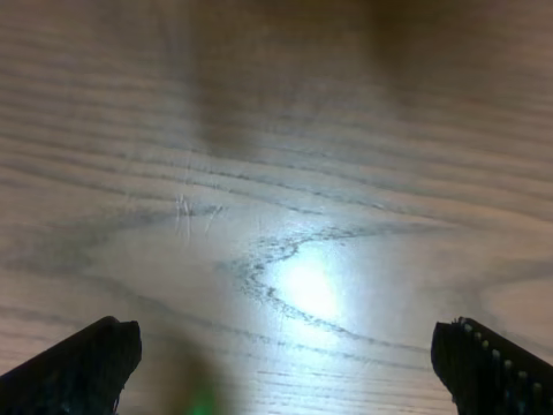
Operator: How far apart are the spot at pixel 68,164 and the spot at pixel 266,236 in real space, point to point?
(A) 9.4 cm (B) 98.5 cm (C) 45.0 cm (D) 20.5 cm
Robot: A
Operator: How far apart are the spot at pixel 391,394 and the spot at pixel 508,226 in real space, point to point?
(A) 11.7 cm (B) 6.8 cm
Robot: A
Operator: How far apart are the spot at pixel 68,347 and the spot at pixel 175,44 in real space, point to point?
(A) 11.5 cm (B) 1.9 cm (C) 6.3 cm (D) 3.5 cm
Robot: A
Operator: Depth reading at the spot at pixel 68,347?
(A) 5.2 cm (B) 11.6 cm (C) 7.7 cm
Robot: C
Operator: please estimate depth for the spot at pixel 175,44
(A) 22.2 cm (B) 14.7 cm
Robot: B
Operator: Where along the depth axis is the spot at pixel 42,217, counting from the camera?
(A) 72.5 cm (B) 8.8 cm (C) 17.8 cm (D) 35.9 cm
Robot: C
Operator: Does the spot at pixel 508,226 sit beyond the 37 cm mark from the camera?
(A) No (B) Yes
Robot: A
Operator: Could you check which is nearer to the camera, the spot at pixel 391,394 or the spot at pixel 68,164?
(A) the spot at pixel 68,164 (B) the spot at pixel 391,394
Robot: A
